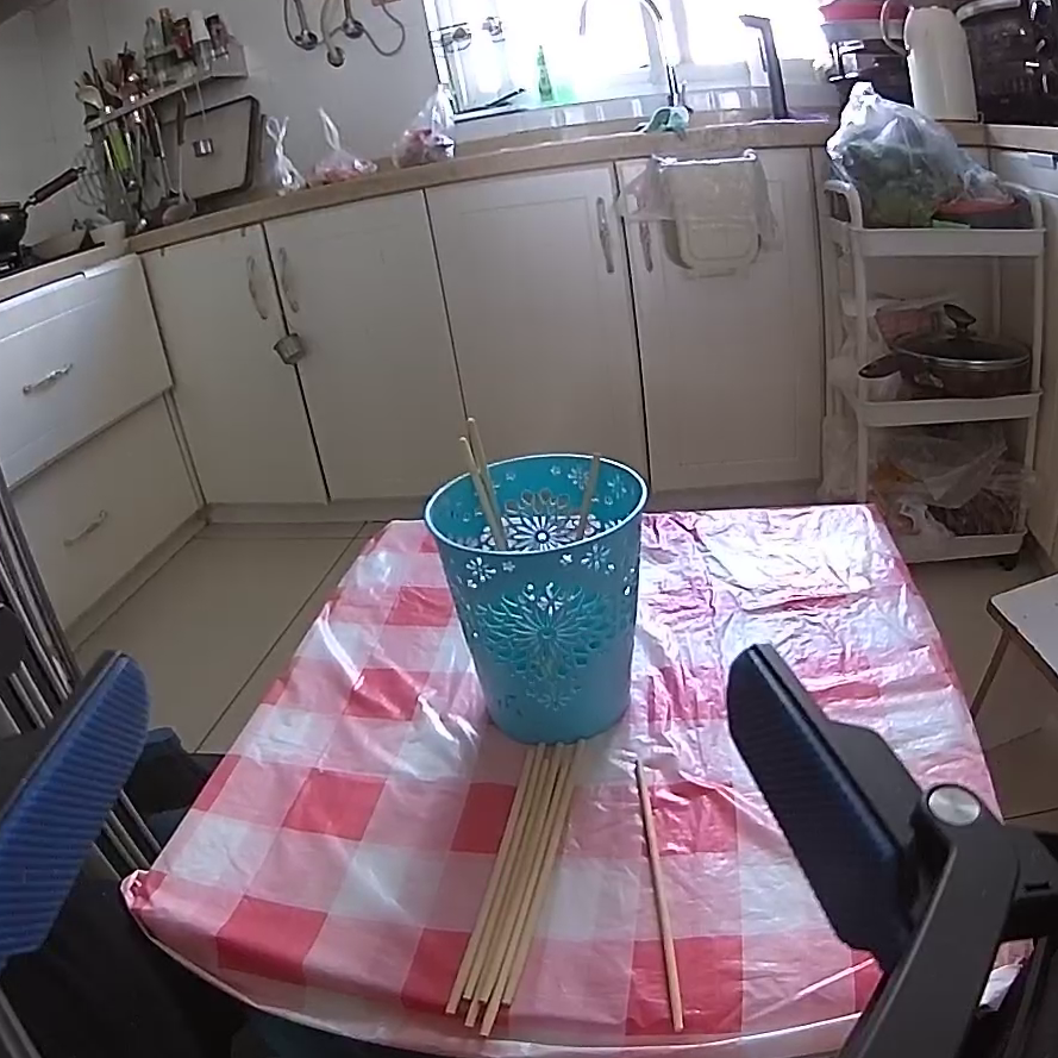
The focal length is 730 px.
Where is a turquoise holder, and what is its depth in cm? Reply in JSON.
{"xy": [548, 613], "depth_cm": 39.7}
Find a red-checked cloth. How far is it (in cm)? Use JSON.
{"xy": [330, 865], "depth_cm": 37.8}
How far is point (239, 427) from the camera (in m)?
1.70
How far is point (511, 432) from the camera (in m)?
1.51
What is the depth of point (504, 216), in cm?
132.9
